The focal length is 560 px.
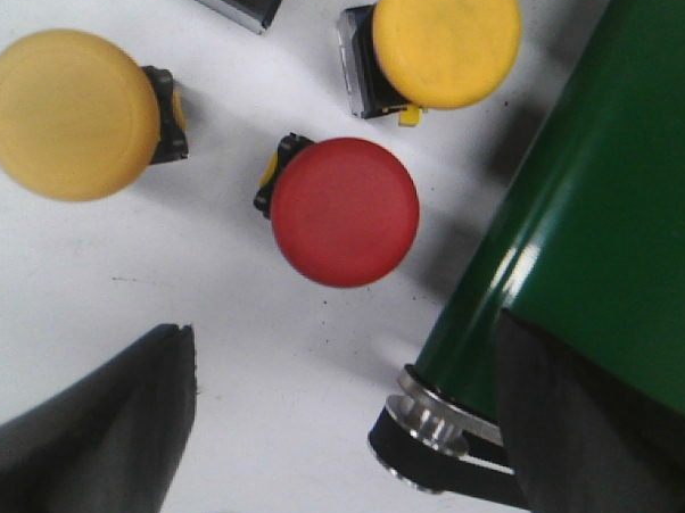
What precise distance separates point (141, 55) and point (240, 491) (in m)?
0.172

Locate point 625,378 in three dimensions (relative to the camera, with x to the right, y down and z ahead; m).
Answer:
(0.085, 0.036, 0.170)

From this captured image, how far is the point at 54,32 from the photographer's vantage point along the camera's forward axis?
0.124 m

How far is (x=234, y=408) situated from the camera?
0.225 m

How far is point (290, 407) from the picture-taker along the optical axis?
22.9 cm

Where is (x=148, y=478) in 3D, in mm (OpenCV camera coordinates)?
(-32, 36, 94)

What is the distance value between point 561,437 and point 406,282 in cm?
13.3

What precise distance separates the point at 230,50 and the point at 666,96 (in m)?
0.140

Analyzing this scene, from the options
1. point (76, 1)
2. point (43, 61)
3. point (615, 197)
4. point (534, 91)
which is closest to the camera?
point (43, 61)

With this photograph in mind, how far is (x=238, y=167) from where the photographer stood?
8.13 inches

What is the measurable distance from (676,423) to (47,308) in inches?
7.83

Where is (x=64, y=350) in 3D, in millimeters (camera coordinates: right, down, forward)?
(-102, 34, 209)

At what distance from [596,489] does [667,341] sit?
106 millimetres

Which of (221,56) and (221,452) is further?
(221,452)

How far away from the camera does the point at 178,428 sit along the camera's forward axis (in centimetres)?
11.0

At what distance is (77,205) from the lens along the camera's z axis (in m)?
0.200

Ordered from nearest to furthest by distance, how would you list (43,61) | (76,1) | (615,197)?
(43,61) → (615,197) → (76,1)

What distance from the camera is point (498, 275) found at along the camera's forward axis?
159 millimetres

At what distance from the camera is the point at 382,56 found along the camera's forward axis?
0.137 metres

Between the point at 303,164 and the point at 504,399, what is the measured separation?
7.1 cm

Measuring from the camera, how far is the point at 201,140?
0.203 metres

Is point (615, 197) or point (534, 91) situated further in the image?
point (534, 91)

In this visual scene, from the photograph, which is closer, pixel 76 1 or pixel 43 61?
pixel 43 61
